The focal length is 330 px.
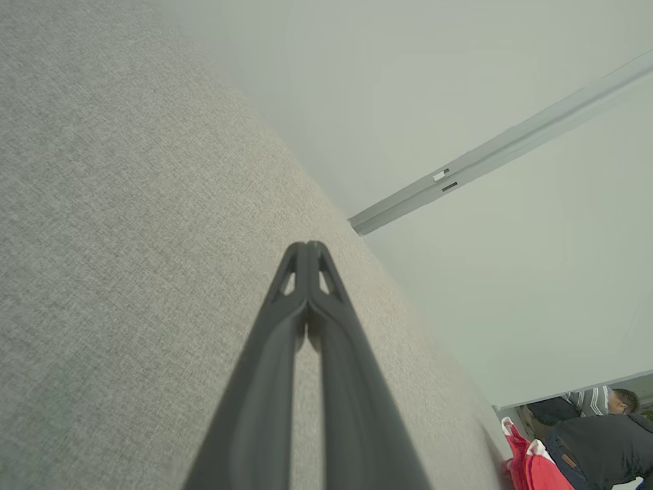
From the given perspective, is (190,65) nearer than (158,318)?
No

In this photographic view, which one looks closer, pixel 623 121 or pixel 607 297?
pixel 623 121

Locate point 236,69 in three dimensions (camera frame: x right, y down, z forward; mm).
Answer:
(-181, -356, 642)

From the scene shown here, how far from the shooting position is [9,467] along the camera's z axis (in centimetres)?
10.1

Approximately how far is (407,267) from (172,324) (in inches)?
32.49

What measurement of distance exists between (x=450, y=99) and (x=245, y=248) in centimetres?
58.3

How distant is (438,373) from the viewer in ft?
1.547

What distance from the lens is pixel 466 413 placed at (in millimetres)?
499

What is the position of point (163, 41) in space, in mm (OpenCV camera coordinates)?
(-150, -188, 284)

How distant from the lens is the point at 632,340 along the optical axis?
40.65 inches

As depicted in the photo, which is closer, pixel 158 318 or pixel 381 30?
pixel 158 318

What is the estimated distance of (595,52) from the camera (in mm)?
583

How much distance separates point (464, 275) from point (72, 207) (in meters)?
0.934

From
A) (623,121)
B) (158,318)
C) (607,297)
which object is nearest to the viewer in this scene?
(158,318)

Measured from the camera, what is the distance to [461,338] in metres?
1.097

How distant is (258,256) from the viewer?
25.2 centimetres

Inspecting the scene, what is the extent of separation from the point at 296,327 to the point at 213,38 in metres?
0.712

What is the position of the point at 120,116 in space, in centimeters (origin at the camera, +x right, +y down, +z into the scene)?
(-13.3, -8.3, 19.8)

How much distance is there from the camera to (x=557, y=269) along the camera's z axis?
900 millimetres

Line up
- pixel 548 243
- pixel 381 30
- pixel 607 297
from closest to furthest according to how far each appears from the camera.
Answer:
pixel 381 30 < pixel 548 243 < pixel 607 297

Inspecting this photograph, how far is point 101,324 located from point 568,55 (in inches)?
30.85

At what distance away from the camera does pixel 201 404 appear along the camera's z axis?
16.7 centimetres

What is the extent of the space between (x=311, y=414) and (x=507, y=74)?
67.0 cm
